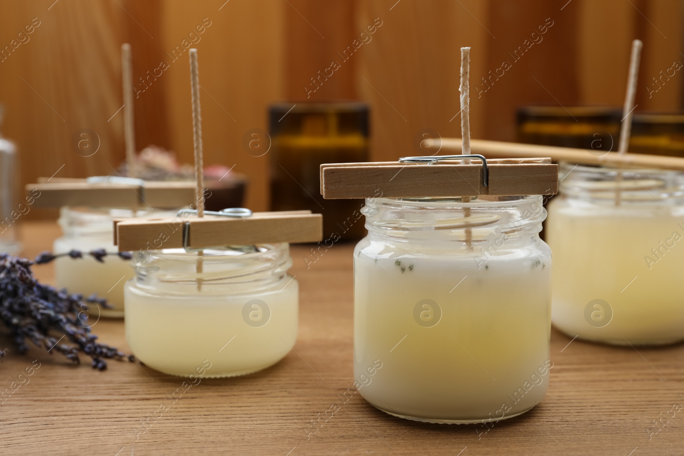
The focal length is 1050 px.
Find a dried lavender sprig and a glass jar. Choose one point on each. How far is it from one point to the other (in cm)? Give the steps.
Dried lavender sprig: pixel (80, 255), depth: about 42.7 cm
Glass jar: pixel (452, 309), depth: about 32.7 cm
Offset in the image plane: about 14.1 cm
Depth offset = 42.7 - 32.7 = 10.0 cm
Total distance = sqrt(offset in the image plane^2 + depth offset^2) = sqrt(14.1^2 + 10.0^2) = 17.3 cm
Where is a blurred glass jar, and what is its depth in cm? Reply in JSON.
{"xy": [212, 309], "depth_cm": 36.3}
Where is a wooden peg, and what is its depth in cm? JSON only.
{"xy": [437, 180], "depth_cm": 32.5}
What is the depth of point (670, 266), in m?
0.403
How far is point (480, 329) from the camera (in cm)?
32.8
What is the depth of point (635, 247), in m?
0.401
